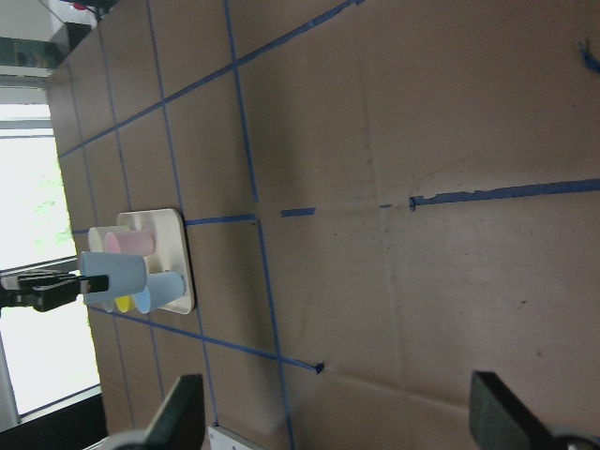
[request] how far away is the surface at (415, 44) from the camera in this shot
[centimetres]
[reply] 45 centimetres
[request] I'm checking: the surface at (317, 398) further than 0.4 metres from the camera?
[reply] yes
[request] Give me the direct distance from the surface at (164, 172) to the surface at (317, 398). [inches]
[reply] 20 inches
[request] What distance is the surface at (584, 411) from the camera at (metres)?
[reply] 0.40 metres
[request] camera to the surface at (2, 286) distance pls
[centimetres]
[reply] 53 centimetres
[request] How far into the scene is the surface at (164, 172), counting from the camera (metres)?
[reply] 0.85 metres
